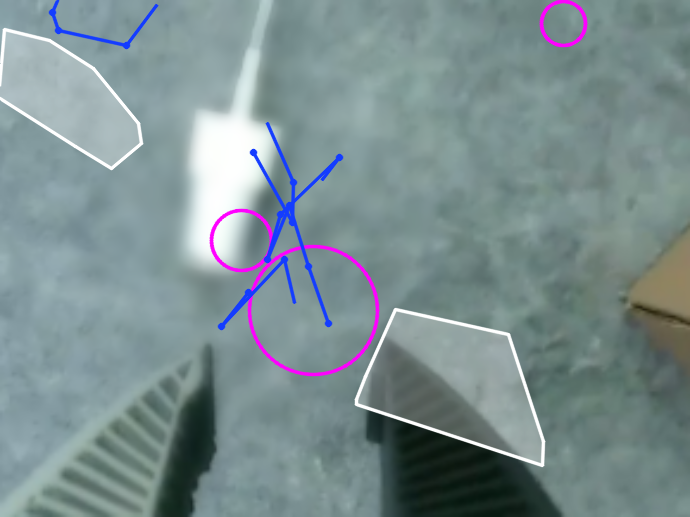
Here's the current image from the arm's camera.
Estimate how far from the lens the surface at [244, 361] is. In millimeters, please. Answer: 209 millimeters
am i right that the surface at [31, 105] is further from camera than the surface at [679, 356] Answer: no
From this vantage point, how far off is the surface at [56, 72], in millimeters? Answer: 188 millimeters
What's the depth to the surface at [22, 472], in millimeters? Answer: 211 millimeters
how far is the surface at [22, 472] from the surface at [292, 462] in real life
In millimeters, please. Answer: 86 millimeters
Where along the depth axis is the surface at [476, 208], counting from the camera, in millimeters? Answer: 219 millimeters
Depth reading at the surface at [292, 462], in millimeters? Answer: 216 millimeters
